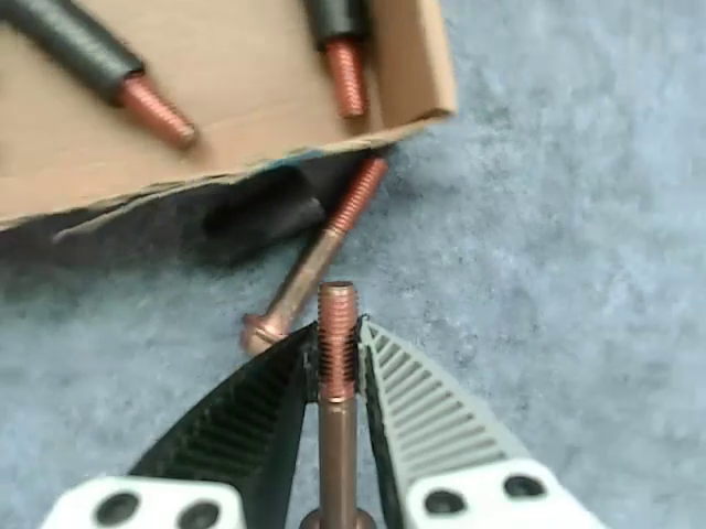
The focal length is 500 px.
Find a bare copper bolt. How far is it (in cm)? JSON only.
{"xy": [266, 330], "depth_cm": 15.7}
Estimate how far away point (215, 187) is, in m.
0.163
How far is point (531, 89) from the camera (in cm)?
17.0
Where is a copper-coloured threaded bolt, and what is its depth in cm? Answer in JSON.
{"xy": [140, 99], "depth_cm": 14.4}
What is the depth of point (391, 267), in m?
0.173
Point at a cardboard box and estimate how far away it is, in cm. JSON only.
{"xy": [238, 63], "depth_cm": 15.8}
